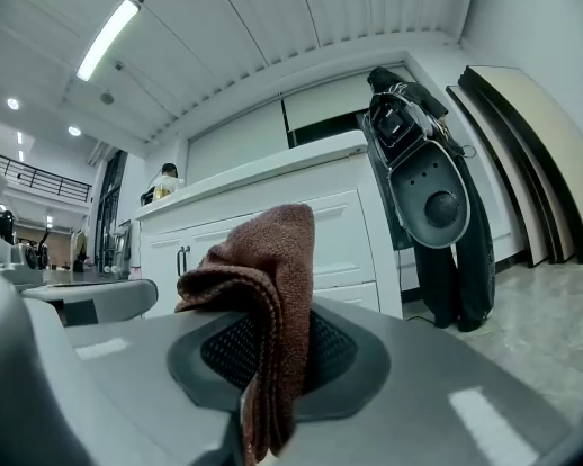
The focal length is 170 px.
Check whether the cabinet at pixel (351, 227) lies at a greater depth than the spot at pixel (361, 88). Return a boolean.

False

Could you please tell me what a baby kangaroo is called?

A joey.

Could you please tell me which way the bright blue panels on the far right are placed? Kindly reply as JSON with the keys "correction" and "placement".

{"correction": "The panels on the far right are not bright blue; they are beige or cream with dark edges.", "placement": "leaning upright against the wall"}

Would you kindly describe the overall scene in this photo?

This is a wide-angle view of a bright indoor space with a pale ceiling, strip lighting and white cabinetry. A brown cloth hangs in the foreground at the gripper, above a grey surface. A person in dark clothing stands on the right beside some equipment, large panels lean against the wall behind, and a railing is visible on the upper left.

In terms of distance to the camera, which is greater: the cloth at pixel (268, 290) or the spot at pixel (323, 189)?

The spot at pixel (323, 189) sits farther back.

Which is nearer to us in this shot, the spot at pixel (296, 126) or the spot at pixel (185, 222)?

The spot at pixel (185, 222) is closest.

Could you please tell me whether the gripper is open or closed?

The gripper appears to be closed, pinching the item in front of it.

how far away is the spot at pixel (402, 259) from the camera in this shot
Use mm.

Looks like 1192 millimeters.

